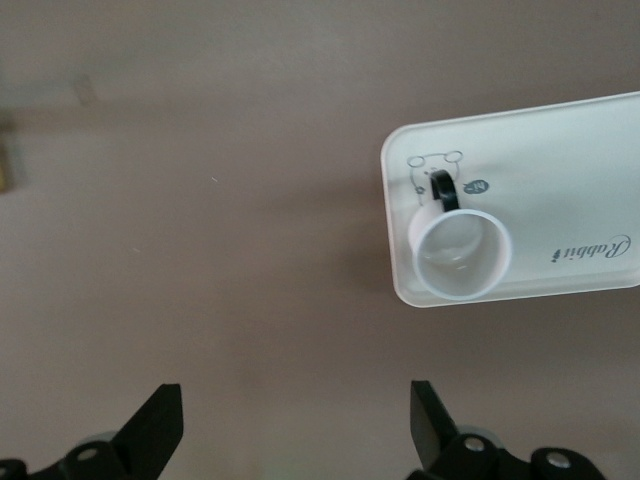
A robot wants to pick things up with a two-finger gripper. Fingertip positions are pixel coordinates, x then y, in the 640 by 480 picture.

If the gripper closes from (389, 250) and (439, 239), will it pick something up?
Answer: Yes

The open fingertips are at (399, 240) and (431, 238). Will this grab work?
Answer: Yes

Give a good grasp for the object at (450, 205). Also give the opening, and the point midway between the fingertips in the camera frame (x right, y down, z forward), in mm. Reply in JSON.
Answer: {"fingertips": [[404, 270], [430, 253]], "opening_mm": 33, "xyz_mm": [102, 19, 421]}

